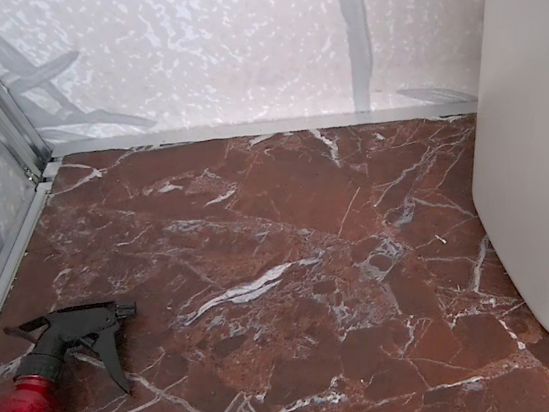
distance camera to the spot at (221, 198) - 20 inches.
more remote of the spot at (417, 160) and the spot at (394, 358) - The spot at (417, 160).
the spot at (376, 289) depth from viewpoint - 16 inches.
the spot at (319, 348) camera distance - 15 inches.
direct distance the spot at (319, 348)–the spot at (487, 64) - 9 inches.
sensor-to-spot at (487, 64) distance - 12 inches.
